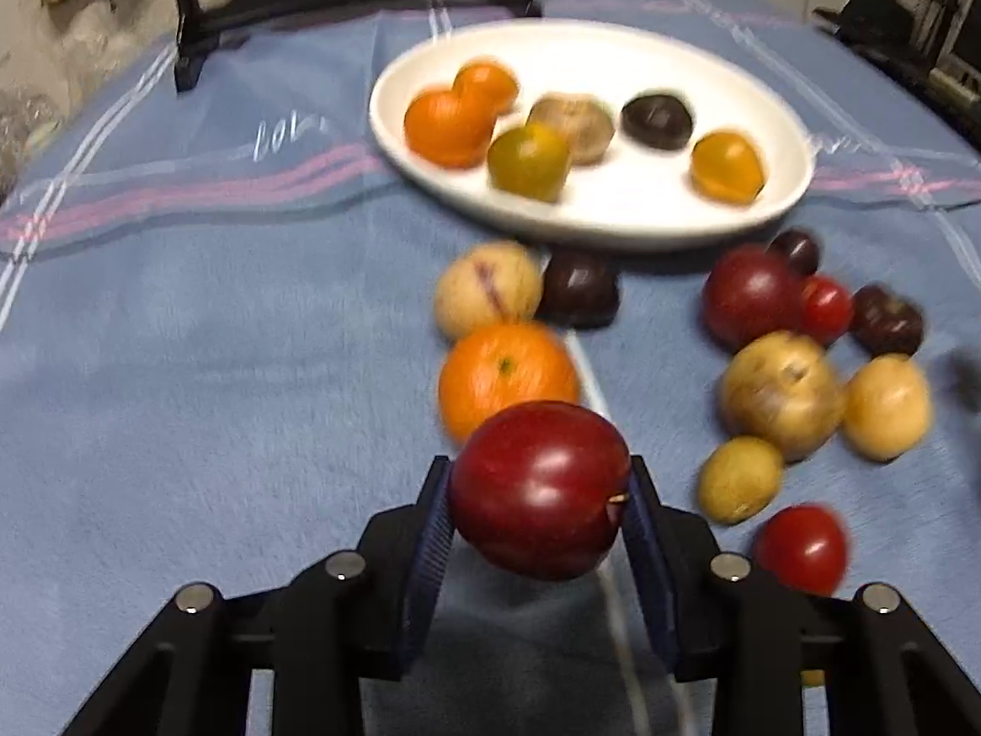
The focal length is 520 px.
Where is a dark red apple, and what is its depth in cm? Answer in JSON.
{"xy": [540, 489], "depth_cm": 9.4}
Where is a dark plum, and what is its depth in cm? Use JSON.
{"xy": [578, 289], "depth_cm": 19.3}
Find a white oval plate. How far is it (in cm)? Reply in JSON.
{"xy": [644, 206], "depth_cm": 24.9}
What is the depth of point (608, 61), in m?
0.35
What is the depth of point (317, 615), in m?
0.06
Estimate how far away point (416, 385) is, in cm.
18.1
